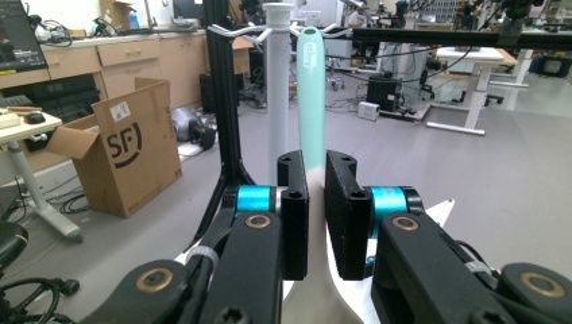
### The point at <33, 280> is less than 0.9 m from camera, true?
No.

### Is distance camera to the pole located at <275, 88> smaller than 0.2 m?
No.

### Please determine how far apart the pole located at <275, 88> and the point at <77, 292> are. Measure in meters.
1.44 m.

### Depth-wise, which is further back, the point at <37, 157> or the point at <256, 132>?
The point at <256, 132>.

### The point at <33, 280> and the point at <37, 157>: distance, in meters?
1.42 m.

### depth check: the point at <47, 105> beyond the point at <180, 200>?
Yes.

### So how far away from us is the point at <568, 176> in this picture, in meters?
2.08 m.

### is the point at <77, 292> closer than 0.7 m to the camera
No.

